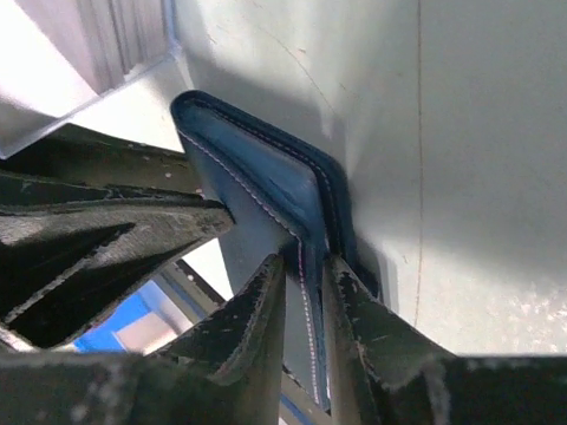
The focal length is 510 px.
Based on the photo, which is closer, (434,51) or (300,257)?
(434,51)

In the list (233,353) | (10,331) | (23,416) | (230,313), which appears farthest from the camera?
(10,331)

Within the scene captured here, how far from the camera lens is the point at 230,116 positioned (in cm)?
15.9

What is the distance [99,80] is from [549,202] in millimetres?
124

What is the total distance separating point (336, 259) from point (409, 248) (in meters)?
0.019

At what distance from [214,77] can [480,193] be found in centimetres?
9.4

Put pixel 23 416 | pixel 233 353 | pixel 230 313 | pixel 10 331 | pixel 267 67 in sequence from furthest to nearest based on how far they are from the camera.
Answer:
1. pixel 10 331
2. pixel 267 67
3. pixel 230 313
4. pixel 233 353
5. pixel 23 416

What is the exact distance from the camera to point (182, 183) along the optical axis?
197 mm

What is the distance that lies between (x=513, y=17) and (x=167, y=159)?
0.462 feet

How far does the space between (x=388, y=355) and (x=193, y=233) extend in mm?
119

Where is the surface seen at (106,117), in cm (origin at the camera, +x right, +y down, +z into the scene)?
(-10.3, -5.6, 30.0)

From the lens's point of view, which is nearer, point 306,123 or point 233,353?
point 233,353

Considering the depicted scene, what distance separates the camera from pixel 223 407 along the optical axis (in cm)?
5.0

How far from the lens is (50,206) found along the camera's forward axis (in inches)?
5.93

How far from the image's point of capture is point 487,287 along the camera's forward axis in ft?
0.380

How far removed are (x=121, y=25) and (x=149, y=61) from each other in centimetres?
2.0

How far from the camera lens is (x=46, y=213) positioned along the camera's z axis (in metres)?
0.149

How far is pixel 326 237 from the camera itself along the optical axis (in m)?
0.142

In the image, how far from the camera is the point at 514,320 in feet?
0.378

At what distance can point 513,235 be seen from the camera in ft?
0.326

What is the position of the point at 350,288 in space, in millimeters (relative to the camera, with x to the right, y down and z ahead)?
(15, 16, 110)

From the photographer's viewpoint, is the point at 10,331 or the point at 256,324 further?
the point at 10,331

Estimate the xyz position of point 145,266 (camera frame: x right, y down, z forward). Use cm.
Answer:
(-4.9, 1.9, 18.6)
